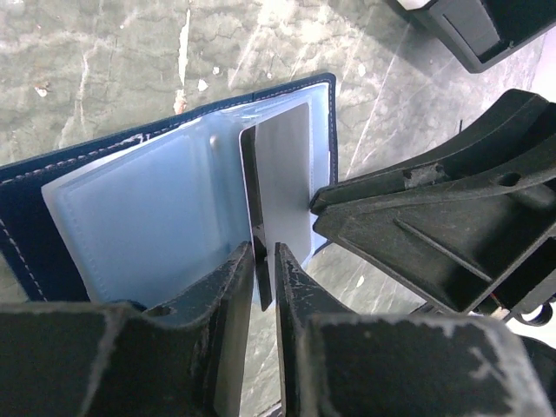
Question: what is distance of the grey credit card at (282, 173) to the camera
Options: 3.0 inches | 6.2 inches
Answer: 6.2 inches

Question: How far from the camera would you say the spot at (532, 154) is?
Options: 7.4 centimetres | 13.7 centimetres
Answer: 13.7 centimetres

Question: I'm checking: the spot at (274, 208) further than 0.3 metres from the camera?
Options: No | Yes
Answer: No

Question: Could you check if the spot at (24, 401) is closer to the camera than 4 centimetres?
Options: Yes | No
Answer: Yes

